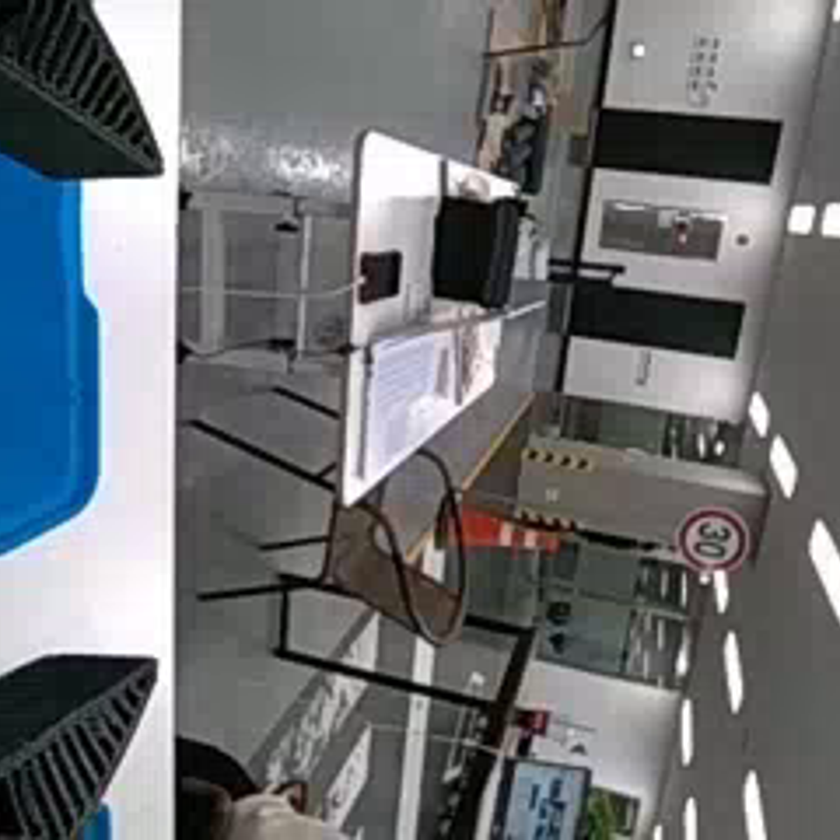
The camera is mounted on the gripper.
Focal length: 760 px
How far away does the traffic cone sit from the point where this was shot (m)? Tell me briefly. Approximately 4.90 meters.
check: width of the round red-rimmed sign < 0.96 meters? (Y/N) Y
How far is the round red-rimmed sign at pixel x=712, y=540 away from the traffic cone at pixel x=484, y=530 (m)? Tell me briefly. Estimated: 1.49 meters.
